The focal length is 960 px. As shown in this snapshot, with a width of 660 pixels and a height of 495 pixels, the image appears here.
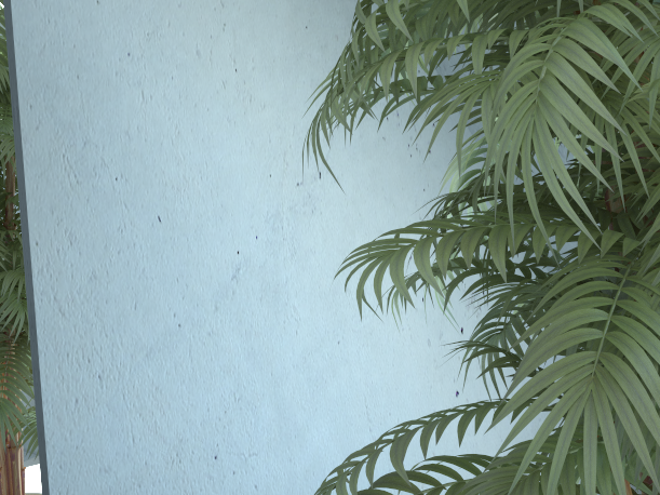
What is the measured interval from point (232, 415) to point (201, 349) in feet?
0.55

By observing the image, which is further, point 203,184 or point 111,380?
point 203,184

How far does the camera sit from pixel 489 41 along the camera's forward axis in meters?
1.01

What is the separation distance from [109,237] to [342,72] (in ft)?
3.19

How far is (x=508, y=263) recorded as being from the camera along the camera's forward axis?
140 centimetres

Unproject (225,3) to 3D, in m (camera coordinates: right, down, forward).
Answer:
(-0.23, -0.54, 2.08)

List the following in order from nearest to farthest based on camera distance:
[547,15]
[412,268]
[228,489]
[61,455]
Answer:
[547,15]
[61,455]
[228,489]
[412,268]

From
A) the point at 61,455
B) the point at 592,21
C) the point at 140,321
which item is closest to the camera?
the point at 592,21

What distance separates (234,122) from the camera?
82.2 inches

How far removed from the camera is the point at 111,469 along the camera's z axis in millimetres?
1866

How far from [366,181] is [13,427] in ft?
3.40

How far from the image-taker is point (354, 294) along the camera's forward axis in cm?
232

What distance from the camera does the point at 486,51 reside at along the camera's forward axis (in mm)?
2402

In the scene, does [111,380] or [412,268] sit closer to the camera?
[111,380]

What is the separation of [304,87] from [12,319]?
2.87 ft

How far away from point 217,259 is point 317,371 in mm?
383

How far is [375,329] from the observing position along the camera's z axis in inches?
93.2

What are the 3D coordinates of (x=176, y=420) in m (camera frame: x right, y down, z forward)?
(-0.32, 0.36, 1.97)

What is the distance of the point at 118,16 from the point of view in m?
1.89

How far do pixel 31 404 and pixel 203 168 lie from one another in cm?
60

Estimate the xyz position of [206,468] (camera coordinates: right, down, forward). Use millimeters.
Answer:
(-260, 464, 2019)

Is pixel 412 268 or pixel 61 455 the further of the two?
pixel 412 268

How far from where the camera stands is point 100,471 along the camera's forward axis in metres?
1.85
